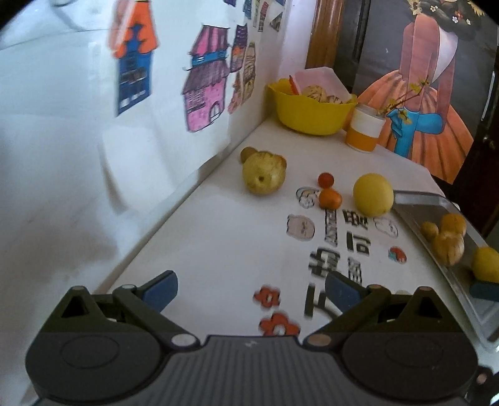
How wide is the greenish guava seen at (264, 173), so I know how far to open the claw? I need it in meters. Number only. 0.050
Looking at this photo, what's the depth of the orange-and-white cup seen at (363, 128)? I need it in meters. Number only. 0.459
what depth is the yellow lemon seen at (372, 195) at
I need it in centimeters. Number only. 26.4
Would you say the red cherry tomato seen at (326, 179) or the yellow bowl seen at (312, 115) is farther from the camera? yellow bowl
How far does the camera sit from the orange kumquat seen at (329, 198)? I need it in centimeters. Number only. 27.3
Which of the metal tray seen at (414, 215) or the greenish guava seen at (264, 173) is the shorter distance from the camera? greenish guava
